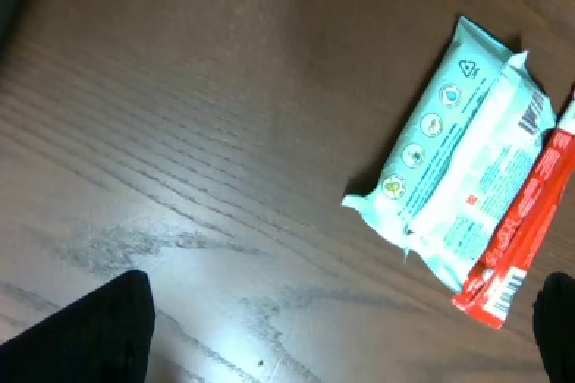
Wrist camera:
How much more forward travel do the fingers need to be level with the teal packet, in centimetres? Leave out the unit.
15.4
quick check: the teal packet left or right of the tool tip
right
